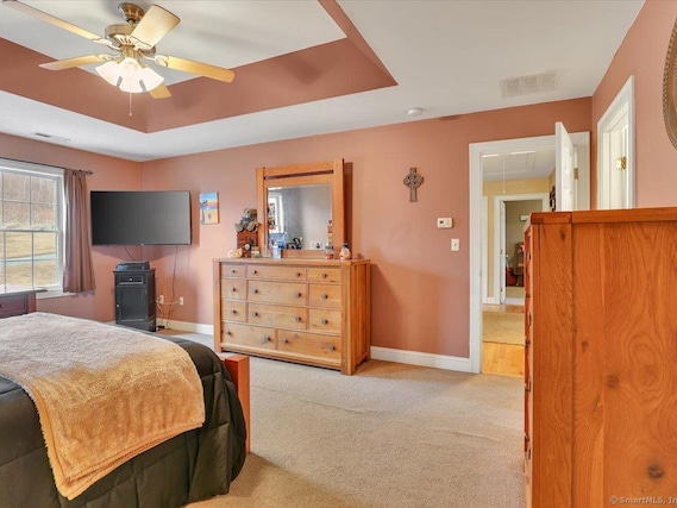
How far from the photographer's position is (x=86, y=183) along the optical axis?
4517 mm

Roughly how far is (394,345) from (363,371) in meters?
0.47

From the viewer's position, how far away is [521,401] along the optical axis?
2.78m

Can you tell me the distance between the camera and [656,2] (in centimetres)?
167

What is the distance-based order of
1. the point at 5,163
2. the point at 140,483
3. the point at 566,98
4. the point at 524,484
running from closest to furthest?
the point at 140,483, the point at 524,484, the point at 566,98, the point at 5,163

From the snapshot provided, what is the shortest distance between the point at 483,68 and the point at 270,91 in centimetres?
169

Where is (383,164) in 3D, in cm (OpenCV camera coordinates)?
(45, -90, 371)

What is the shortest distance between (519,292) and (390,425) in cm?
717

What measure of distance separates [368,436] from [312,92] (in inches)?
101

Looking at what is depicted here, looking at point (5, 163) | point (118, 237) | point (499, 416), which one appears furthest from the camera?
point (118, 237)

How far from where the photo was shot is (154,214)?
4.64 meters

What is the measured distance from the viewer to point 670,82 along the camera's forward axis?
1.48m

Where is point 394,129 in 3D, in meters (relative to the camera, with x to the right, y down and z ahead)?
(0.55, -1.23, 3.65)

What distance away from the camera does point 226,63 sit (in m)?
3.01

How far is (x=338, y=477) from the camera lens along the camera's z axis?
74.5 inches

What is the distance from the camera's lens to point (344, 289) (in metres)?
3.33

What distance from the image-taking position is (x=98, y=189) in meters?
4.68

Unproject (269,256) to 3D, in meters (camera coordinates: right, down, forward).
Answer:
(-0.78, 0.03, 4.17)

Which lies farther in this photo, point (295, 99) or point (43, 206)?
point (43, 206)

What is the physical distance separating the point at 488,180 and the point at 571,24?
5.27m

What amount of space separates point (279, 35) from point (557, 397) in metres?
2.65

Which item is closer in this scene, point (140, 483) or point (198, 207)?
point (140, 483)
